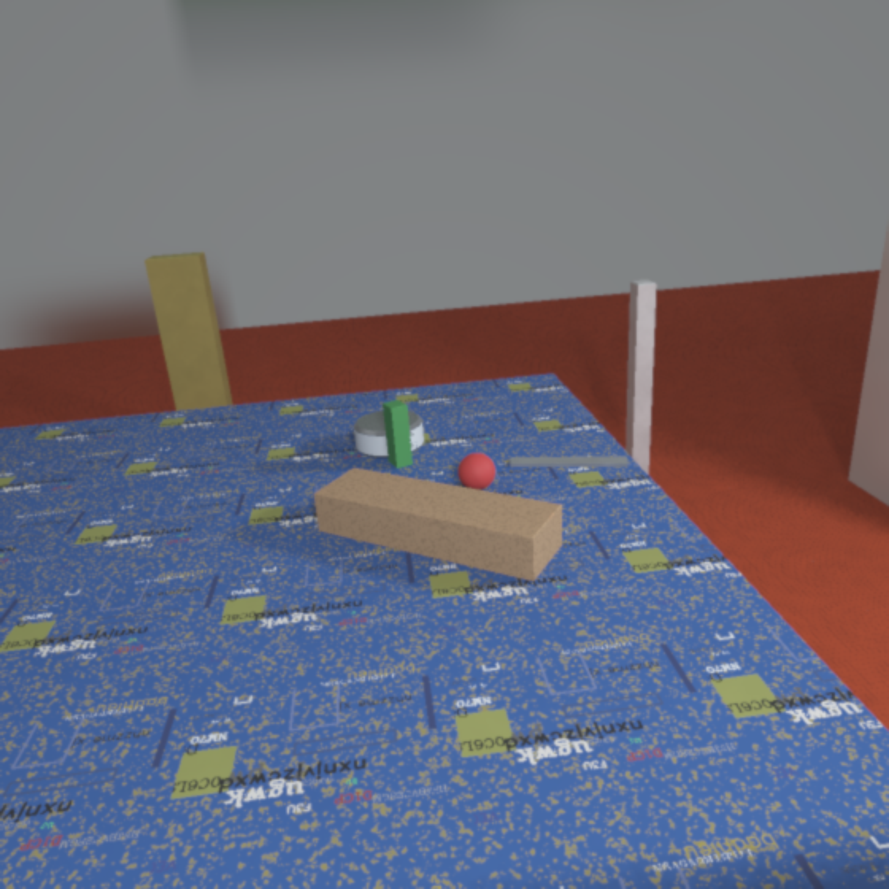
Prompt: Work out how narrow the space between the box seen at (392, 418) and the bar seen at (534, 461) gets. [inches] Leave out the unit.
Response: 4.5

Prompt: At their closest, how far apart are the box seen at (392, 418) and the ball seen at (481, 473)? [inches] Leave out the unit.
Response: 3.3

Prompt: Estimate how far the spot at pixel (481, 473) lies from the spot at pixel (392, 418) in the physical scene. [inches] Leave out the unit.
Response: 5.2

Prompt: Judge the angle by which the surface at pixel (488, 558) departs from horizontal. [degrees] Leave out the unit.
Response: 90

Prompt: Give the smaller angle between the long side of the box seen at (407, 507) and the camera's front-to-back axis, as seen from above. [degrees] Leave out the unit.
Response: 59

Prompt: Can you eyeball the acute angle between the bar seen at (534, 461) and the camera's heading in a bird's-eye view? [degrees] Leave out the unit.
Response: 80

